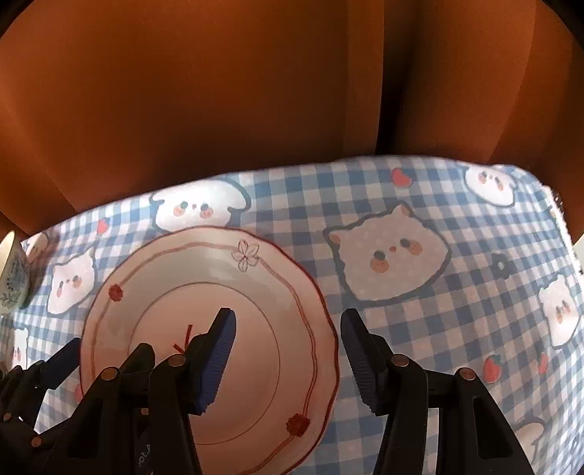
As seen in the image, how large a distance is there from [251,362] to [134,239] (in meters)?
0.175

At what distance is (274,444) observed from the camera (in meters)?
0.085

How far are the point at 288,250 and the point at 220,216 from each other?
0.245ft

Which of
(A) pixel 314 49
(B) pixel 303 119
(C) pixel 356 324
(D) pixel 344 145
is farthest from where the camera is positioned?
(D) pixel 344 145

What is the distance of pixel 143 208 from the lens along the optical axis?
0.734 feet

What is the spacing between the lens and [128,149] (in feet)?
0.638

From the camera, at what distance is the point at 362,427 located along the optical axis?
4.20 inches

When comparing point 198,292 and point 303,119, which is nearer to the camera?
point 198,292

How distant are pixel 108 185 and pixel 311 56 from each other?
260mm

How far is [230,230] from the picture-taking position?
159 millimetres

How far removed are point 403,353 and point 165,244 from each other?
0.184 m

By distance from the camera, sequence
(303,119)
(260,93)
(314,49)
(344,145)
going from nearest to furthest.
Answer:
1. (314,49)
2. (260,93)
3. (303,119)
4. (344,145)

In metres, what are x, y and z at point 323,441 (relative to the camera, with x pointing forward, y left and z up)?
(0.104, -0.020, -0.121)

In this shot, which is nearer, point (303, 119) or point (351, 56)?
point (351, 56)

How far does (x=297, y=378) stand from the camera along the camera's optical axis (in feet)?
0.363

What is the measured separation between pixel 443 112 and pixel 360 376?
0.261m

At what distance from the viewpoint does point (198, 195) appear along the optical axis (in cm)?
22.5

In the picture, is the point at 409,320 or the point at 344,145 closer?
the point at 409,320

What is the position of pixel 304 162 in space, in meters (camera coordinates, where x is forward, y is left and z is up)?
(0.238, -0.013, 0.078)

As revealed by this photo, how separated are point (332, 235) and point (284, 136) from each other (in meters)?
0.104

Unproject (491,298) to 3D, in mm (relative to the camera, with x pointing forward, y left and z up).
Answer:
(146, -170, -47)

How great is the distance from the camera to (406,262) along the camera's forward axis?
0.174 metres

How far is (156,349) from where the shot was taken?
0.445ft
